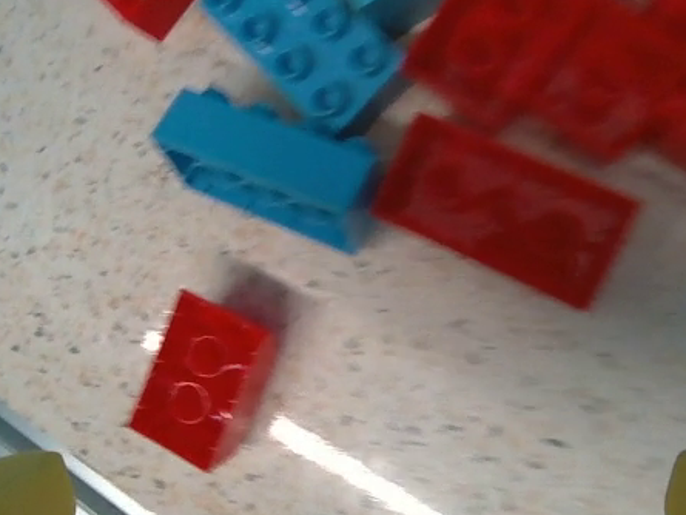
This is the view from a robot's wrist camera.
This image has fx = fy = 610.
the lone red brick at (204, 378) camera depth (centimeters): 18.3
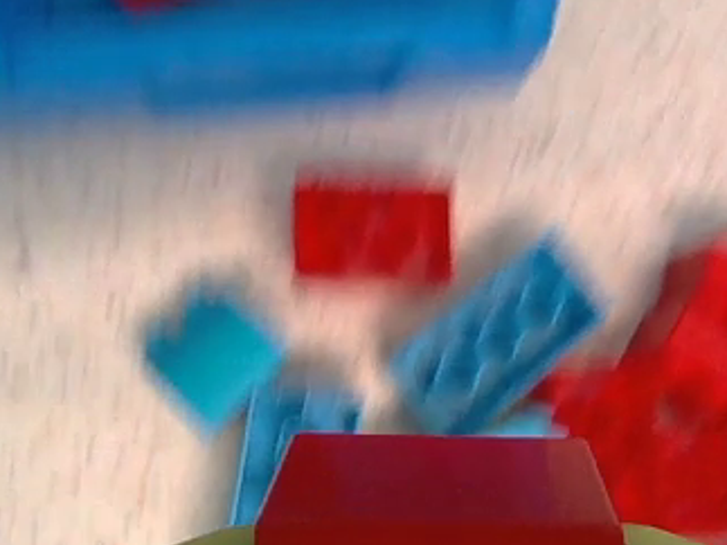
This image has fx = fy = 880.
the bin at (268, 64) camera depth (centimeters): 23.1
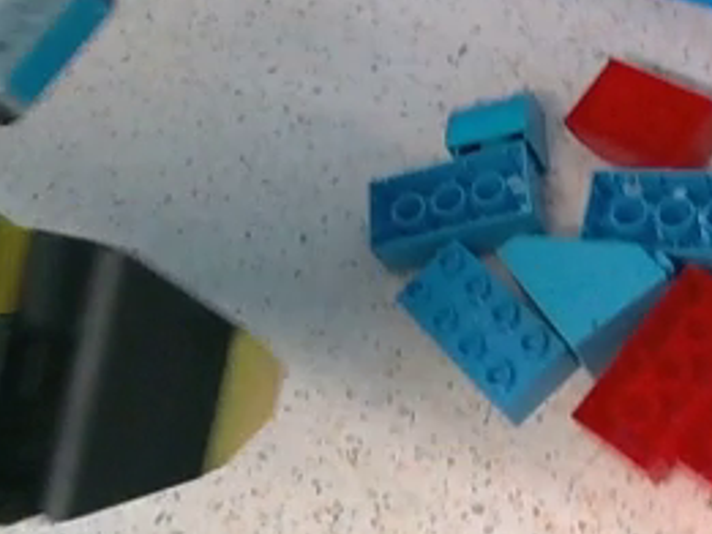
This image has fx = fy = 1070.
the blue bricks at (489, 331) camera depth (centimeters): 36.6
